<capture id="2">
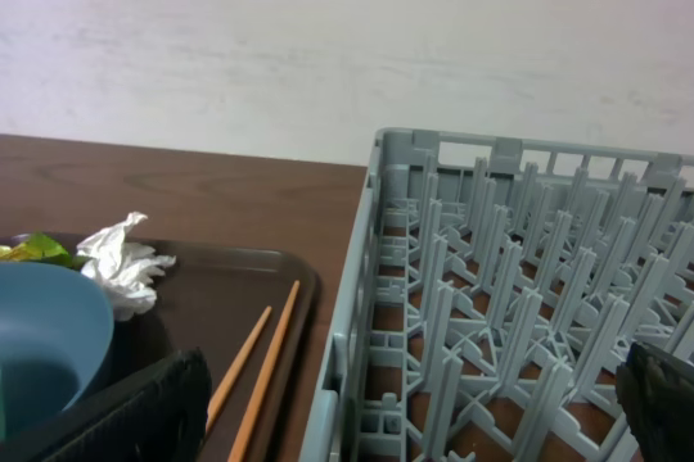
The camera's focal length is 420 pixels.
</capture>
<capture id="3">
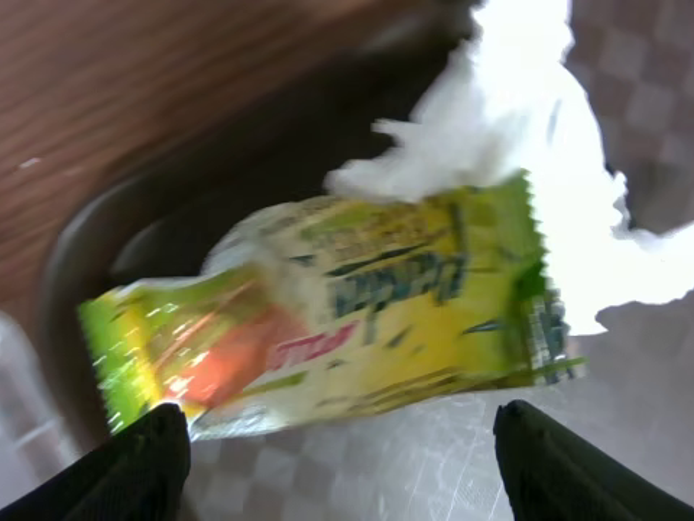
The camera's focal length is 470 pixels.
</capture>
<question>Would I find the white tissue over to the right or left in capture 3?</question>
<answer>right</answer>
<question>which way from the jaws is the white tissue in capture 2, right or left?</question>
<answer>left</answer>
